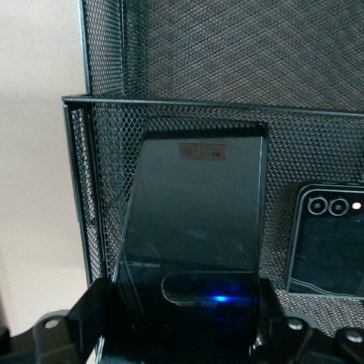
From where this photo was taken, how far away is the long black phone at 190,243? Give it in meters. 0.14 m
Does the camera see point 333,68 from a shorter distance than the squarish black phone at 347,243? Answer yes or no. no
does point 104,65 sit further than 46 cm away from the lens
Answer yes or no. no
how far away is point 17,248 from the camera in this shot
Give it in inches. 16 in
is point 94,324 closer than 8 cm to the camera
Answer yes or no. no
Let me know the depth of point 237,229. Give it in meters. 0.14 m
